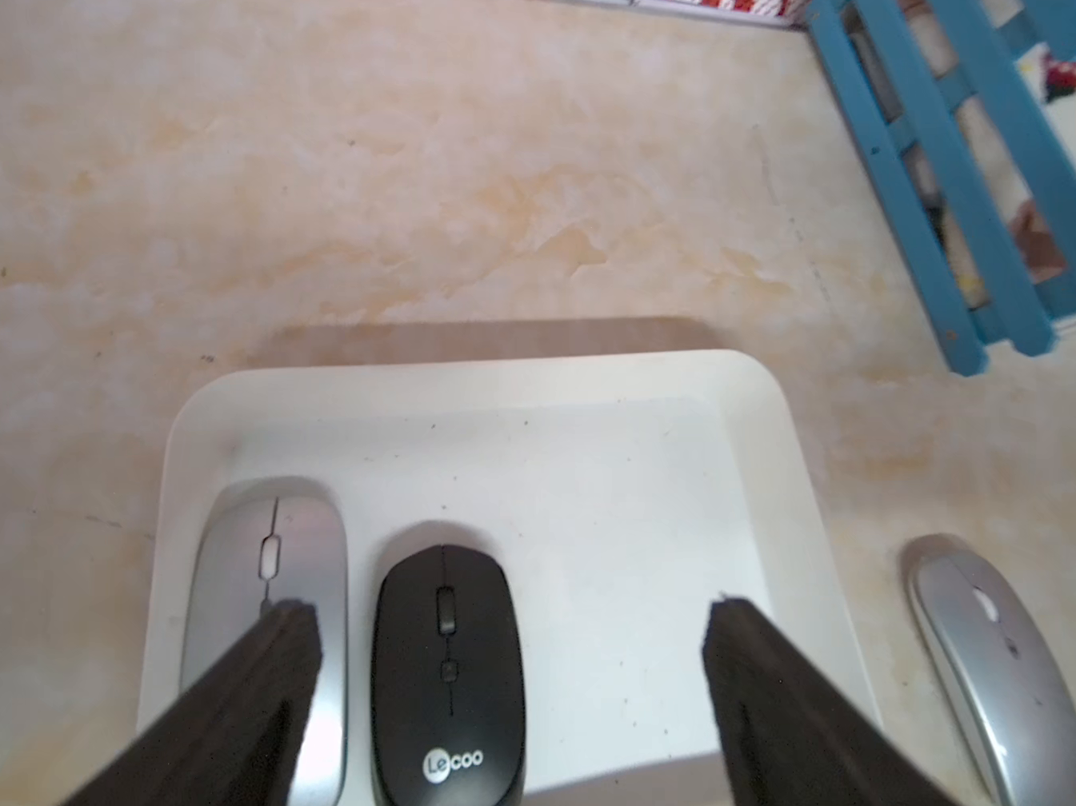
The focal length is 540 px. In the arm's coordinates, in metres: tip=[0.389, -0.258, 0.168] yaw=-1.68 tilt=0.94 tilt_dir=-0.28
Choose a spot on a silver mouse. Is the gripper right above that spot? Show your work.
Silver mouse: at (271, 560)
Going straight down, the gripper lands at: (430, 618)
Offset right in the picture: about -0.061 m
Offset up in the picture: about 0.019 m
Picture right, in the arm's axes = (cos(yaw), sin(yaw)) = (cos(-1.68), sin(-1.68)) = (-0.109, -0.994)
Picture up, in the arm's axes = (-sin(yaw), cos(yaw)) = (0.994, -0.109)
Move = offset right * picture right + offset up * picture up = -0.061 * (-0.109, -0.994) + 0.019 * (0.994, -0.109) = (0.026, 0.059) m
Target = tip + move = (0.389, -0.258) + (0.026, 0.059) = (0.415, -0.199) m
Length of the move = sqrt(0.026^2 + 0.059^2) = 0.064 m
Lined up (within 0.02 m)? 0.064 >= 0.02, so no
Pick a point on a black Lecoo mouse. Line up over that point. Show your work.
Black Lecoo mouse: at (445, 684)
Going straight down, the gripper lands at: (430, 618)
Offset right in the picture: about 0.006 m
Offset up in the picture: about -0.020 m
Picture right, in the arm's axes = (cos(yaw), sin(yaw)) = (cos(-1.68), sin(-1.68)) = (-0.109, -0.994)
Picture up, in the arm's axes = (-sin(yaw), cos(yaw)) = (0.994, -0.109)
Move = offset right * picture right + offset up * picture up = 0.006 * (-0.109, -0.994) + (-0.020) * (0.994, -0.109) = (-0.021, -0.004) m
Target = tip + move = (0.389, -0.258) + (-0.021, -0.004) = (0.368, -0.262) m
Length of the move = sqrt((-0.021)^2 + (-0.004)^2) = 0.021 m
Lined up to begin with (within 0.02 m)? 0.021 >= 0.02, so no
